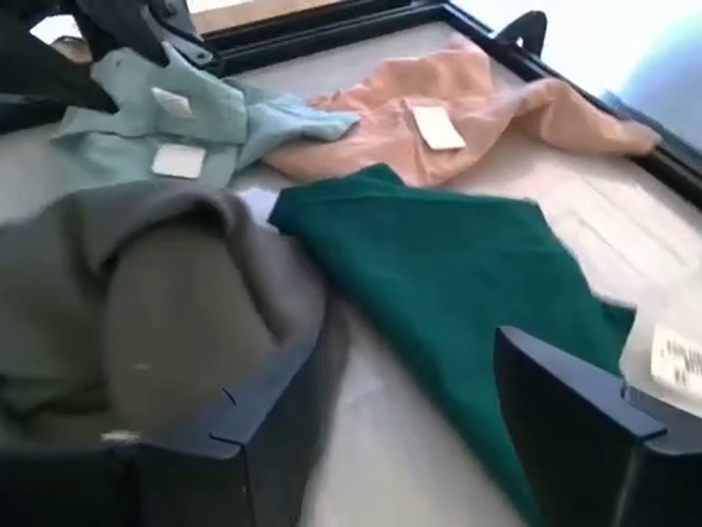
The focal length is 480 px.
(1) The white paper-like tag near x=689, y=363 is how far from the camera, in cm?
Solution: 28.2 centimetres, roughly.
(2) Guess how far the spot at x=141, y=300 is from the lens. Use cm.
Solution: About 24.0 centimetres.
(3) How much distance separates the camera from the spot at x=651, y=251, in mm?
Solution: It's about 338 millimetres away.
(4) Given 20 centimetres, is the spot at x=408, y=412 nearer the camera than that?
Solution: no
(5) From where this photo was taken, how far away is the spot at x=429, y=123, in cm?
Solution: It's 40.2 centimetres away.
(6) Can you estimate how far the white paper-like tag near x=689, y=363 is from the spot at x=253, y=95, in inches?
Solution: Roughly 15.3 inches in a straight line.
